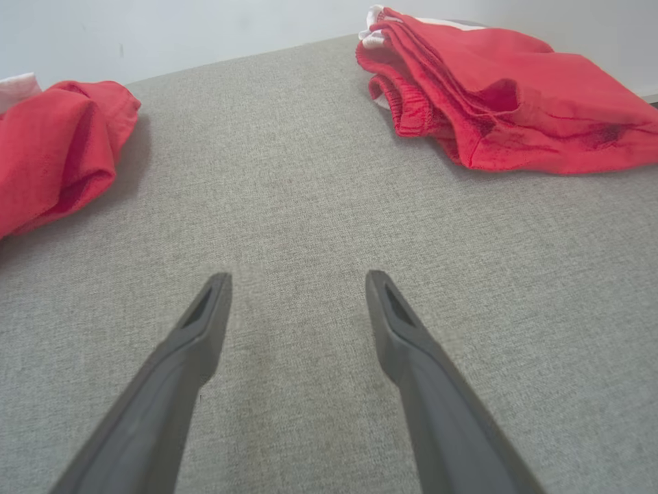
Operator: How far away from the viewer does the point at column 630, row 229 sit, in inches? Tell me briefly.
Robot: About 7.1 in from the camera.
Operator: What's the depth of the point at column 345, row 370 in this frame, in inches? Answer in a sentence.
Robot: I'd estimate 5.6 in.
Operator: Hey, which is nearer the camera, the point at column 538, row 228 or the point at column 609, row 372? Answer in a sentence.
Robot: The point at column 609, row 372 is nearer.
